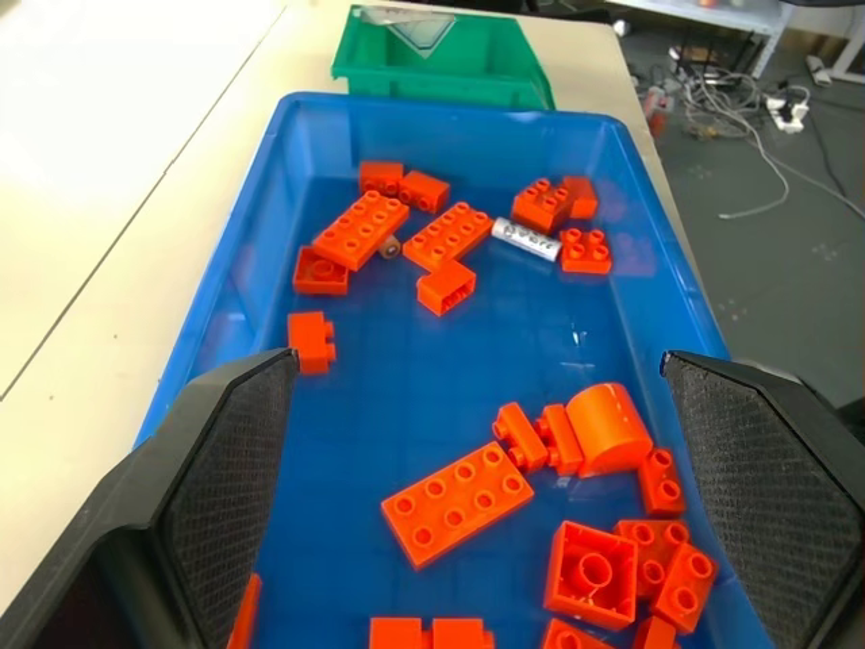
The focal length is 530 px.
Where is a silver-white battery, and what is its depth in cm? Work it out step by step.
Position in the image: (506, 230)
Edges: (493, 225), (556, 252)
Size in the image = √((556 − 493)² + (252 − 225)²) = 69 px
Real size ≈ 4.3 cm
Depth = focal length × real size / size in the image = 530 × 4.3 / 69 = 33.0 cm
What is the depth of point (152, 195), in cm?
34.8
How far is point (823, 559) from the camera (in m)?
0.061
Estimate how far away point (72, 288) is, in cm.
29.3
